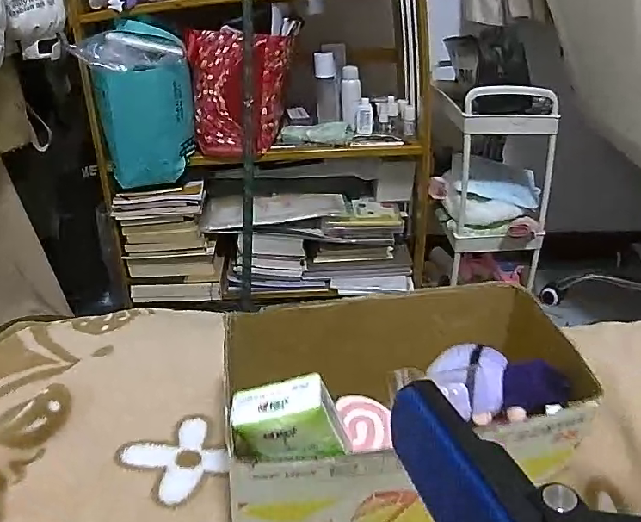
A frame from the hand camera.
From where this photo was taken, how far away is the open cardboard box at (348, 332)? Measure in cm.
That's 41.0 centimeters.
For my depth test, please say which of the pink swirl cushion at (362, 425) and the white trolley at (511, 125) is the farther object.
It would be the white trolley.
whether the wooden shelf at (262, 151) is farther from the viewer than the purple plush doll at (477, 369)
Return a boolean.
True
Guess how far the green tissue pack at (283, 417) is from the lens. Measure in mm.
The green tissue pack at (283, 417) sits about 281 millimeters away.
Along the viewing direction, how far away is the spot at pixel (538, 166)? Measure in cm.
It's roughly 138.5 centimeters from the lens.
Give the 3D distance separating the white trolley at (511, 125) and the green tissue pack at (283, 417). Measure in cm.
78.4 centimeters
